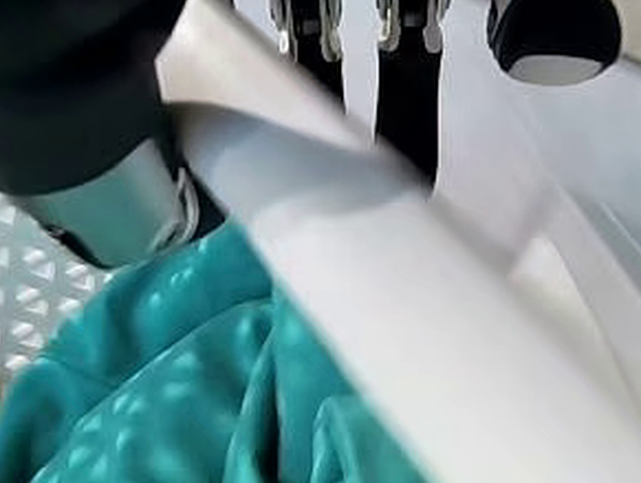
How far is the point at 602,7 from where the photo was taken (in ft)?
0.403

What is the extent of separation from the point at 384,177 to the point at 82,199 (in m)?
0.034

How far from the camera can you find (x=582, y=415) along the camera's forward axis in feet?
0.238

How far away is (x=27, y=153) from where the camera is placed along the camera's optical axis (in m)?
0.063

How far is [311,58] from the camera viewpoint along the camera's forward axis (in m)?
0.152

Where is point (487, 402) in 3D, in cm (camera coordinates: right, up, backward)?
(1.7, -1.6, -7.2)

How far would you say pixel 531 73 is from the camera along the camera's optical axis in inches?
4.95

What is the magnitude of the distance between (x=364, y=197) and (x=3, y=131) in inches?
1.51

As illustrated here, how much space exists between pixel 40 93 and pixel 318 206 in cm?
3.3

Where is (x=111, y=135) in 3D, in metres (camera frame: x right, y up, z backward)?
(-0.021, 0.011, -0.069)

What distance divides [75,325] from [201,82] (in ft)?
0.400

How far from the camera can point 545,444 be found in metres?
0.069

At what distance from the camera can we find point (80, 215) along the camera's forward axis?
8.0 cm

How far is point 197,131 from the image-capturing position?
86 millimetres

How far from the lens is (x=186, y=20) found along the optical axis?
9.3 centimetres

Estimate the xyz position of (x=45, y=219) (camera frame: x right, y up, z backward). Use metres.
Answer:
(-0.032, 0.003, -0.081)
